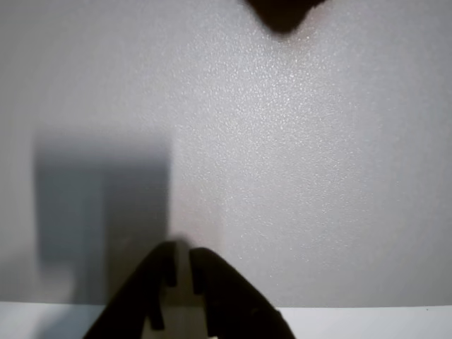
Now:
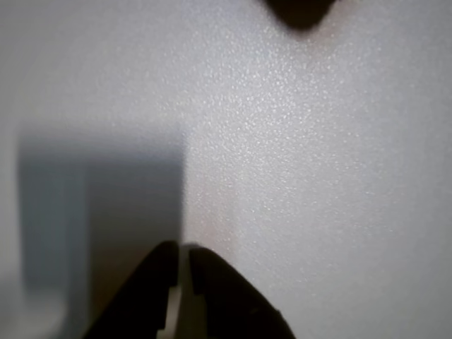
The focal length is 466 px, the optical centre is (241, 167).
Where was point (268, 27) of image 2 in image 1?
[255, 30]
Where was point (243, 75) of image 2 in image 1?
[235, 70]
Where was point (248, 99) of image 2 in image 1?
[239, 89]
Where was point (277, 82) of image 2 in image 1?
[263, 76]
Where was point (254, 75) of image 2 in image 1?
[244, 70]
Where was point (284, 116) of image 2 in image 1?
[268, 103]
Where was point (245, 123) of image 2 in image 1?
[237, 112]
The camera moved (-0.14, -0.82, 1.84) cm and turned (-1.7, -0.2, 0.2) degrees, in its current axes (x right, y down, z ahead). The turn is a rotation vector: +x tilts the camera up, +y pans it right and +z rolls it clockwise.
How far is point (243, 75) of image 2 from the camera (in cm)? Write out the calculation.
In image 1: (235, 70)
Lens distortion: small
Corrected for the turn = (235, 70) rotated by (1.7, 0.2, -0.2) degrees = (236, 56)
Shift in y = 56 - 75 = -19 px
Pixels from centre = 56 - 167 = -111 px
Depth = (focal length * move down - pixels from centre * move ahead) / shift = (466 * (-0.82) - (-111) * 1.84) / (-19) = (-382.12 - (-204.24)) / (-19) = -177.88 / (-19) = 9.4 cm
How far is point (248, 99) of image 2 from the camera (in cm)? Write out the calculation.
In image 1: (239, 89)
Lens distortion: small
Corrected for the turn = (239, 89) rotated by (1.7, 0.2, -0.2) degrees = (240, 75)
Shift in y = 75 - 99 = -24 px
Pixels from centre = 75 - 167 = -92 px
Depth = (focal length * move down - pixels from centre * move ahead) / shift = (466 * (-0.82) - (-92) * 1.84) / (-24) = (-382.12 - (-169.28)) / (-24) = -212.84 / (-24) = 8.9 cm
